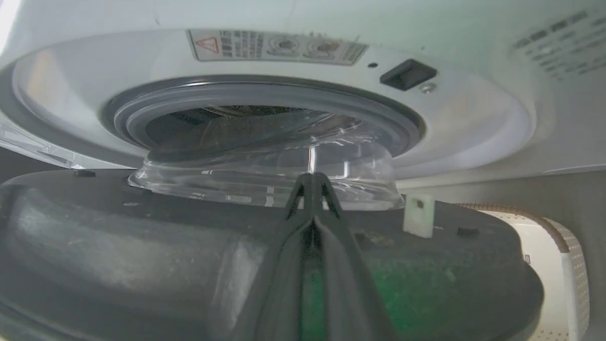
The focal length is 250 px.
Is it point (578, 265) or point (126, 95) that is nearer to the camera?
point (126, 95)

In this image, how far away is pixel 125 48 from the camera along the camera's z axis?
0.11 m

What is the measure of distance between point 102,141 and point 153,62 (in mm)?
217

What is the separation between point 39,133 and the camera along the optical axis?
23.0 centimetres

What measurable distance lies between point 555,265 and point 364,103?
0.51 meters

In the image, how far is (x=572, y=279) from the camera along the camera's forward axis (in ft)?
0.90

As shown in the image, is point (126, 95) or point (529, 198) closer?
point (126, 95)

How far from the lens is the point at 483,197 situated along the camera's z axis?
46.5cm

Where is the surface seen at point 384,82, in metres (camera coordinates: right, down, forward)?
(0.044, -0.048, 0.134)

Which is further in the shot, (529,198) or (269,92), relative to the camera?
(529,198)

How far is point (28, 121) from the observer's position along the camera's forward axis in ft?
0.68

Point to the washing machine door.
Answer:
[108,259]

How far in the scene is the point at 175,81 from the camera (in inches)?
5.57

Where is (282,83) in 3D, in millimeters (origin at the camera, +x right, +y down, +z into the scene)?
(-12, -50, 141)

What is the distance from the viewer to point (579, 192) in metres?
0.38

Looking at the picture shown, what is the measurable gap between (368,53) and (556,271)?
538 millimetres

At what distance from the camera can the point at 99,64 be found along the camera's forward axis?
123 millimetres

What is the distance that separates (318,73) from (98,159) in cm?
33.5
